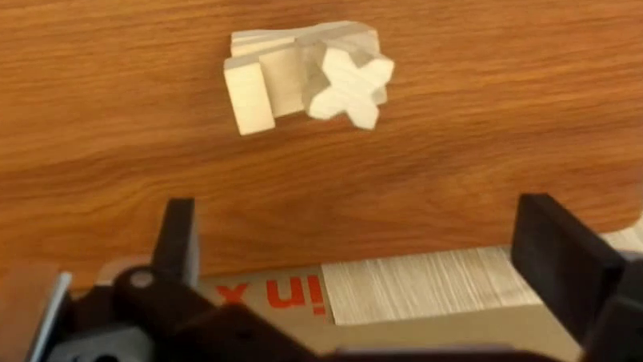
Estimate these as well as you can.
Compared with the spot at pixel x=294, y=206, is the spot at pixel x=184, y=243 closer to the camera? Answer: yes
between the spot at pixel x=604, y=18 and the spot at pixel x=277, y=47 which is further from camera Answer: the spot at pixel x=604, y=18
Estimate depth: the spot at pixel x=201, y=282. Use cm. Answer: 36.9 centimeters
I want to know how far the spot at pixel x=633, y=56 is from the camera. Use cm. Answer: 35.1 centimeters
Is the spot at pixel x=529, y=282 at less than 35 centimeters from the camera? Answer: yes
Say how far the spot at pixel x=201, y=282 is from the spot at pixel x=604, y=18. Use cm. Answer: 28.0 centimeters
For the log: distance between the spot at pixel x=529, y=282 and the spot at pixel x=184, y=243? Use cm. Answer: 9.2 centimeters
